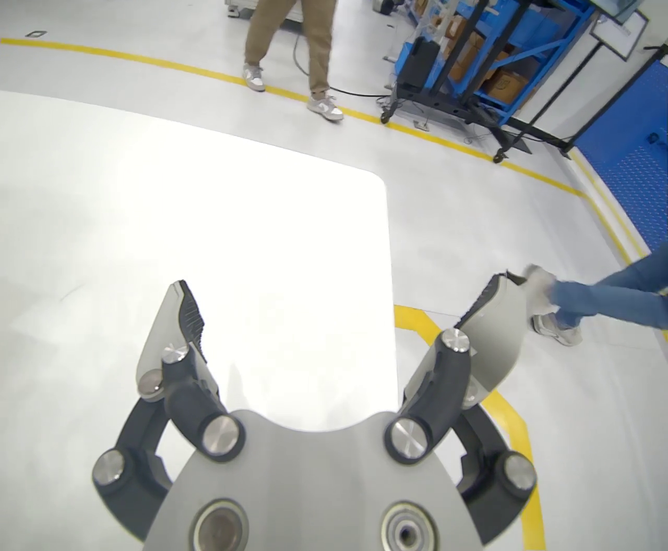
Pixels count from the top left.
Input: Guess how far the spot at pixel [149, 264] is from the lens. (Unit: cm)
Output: 27.2 cm.
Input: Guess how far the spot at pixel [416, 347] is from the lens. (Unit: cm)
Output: 97.7 cm.
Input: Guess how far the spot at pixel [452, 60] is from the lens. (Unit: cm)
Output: 161.3 cm.
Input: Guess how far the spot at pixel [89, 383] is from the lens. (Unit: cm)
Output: 21.1 cm.
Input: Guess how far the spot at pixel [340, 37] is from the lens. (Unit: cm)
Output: 249.5 cm.
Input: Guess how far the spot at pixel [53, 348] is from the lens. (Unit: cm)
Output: 21.6 cm.
